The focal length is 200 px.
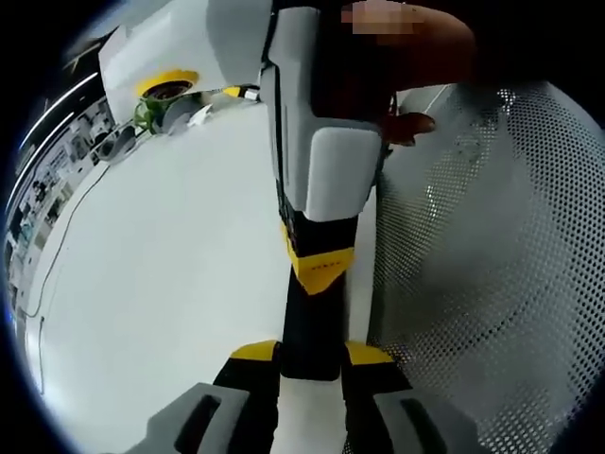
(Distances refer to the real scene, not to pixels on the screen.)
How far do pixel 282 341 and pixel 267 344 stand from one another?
0.03 m

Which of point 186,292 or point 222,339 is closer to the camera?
point 222,339

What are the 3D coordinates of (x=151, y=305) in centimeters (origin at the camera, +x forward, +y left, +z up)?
(13.6, 15.1, -6.0)

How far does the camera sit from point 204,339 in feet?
0.41

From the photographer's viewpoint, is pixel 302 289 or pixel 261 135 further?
pixel 261 135

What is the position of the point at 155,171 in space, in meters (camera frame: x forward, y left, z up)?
(0.270, 0.293, 0.131)

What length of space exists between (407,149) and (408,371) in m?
0.21

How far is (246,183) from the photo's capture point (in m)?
0.22

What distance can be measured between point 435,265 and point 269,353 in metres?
0.12

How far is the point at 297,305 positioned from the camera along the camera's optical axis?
5.08 inches

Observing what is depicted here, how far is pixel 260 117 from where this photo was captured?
0.36 meters

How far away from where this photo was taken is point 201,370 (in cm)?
10.9

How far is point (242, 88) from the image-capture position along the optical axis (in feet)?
1.28

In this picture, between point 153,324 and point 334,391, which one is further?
point 153,324

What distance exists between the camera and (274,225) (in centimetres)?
18.4

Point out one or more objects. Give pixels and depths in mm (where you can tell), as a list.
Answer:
- perforated metal tray (492, 285)
- slim black remote (310, 317): 123 mm
- thin cable (59, 251)
- white table (161, 285): 148 mm

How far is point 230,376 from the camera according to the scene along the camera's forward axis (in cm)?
6.4

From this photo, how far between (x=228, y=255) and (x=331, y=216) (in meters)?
0.13
